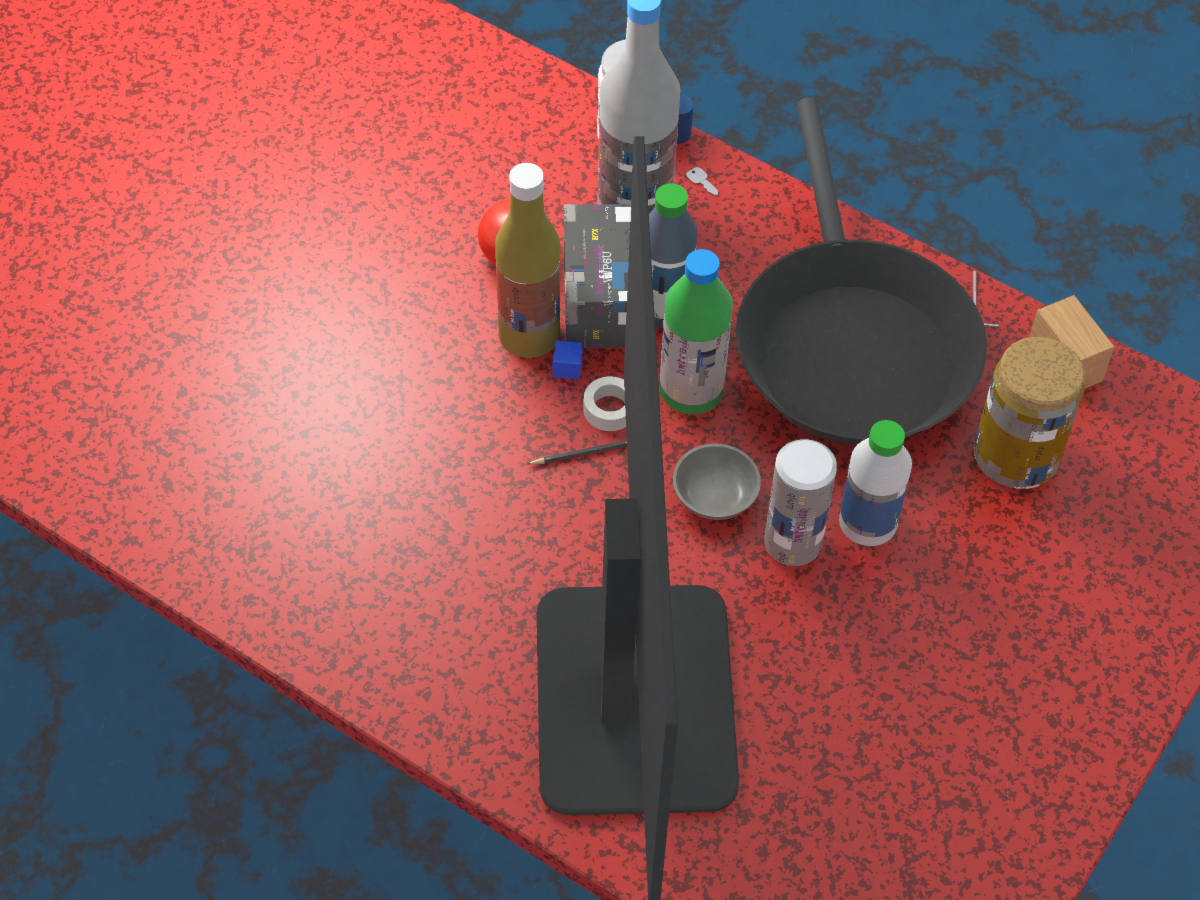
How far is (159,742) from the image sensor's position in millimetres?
2755

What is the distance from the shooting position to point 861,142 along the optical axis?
335.1 cm

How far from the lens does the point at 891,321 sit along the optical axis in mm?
2132

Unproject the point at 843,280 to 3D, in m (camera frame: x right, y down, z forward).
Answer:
(0.242, -0.168, 2.153)

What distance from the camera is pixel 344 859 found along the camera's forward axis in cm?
267.0

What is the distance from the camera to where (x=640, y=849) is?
1.818 meters

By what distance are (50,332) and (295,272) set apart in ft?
0.803

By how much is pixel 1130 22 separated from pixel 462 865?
1790 mm

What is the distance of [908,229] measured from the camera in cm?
325.4

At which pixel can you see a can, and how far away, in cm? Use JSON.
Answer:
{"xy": [799, 502], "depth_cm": 188.5}

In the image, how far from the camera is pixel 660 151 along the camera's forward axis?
2080 millimetres

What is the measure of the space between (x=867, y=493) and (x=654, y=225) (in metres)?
0.326

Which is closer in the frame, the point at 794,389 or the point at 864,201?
the point at 794,389

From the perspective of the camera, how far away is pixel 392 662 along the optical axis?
6.280ft

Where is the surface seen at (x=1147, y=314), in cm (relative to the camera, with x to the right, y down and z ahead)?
(80.0, -19.8, 317.0)

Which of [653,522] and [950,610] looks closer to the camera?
[653,522]

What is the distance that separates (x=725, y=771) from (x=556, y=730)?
14.9cm

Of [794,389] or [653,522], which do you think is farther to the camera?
[794,389]
